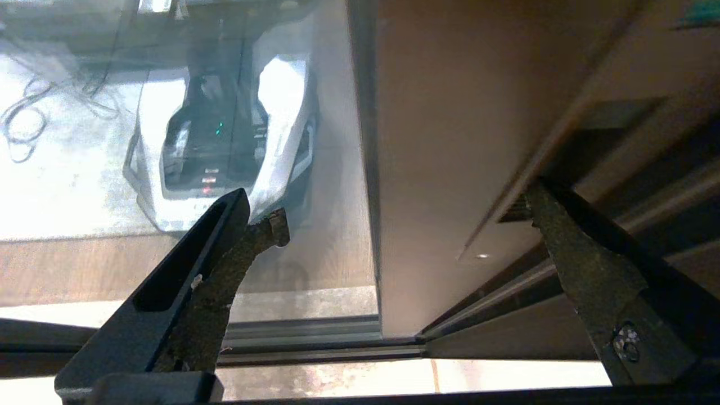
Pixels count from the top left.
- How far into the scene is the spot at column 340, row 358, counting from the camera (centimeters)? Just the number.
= 107.1
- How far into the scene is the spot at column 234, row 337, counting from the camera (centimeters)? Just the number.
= 109.3
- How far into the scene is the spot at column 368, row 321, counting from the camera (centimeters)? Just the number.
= 109.1
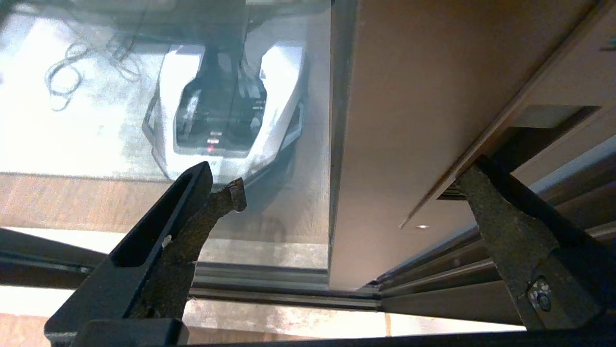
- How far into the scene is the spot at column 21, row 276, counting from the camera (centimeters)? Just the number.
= 82.7
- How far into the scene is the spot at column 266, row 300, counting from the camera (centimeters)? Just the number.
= 108.1
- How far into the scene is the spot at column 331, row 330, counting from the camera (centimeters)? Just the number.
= 105.2
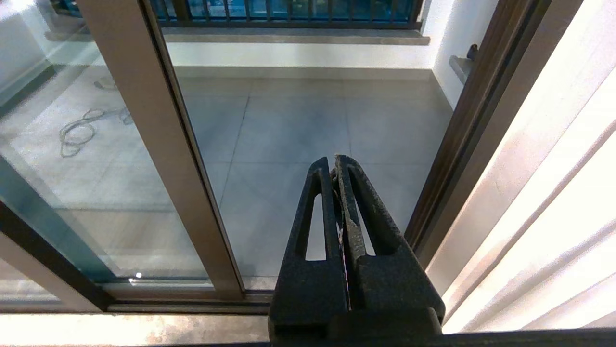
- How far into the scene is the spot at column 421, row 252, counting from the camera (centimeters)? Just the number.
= 80.8
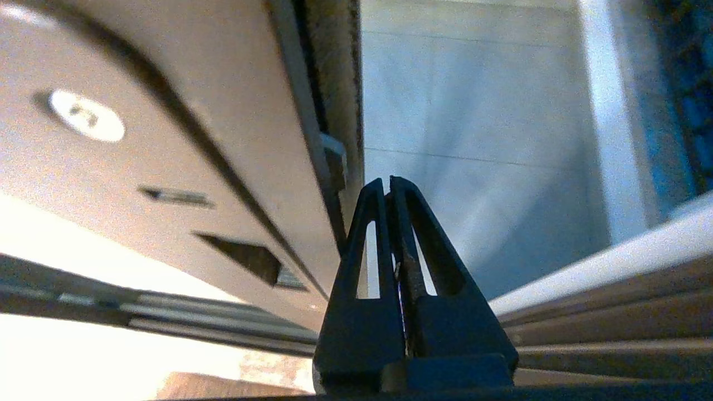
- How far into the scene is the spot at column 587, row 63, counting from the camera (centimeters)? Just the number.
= 151.9
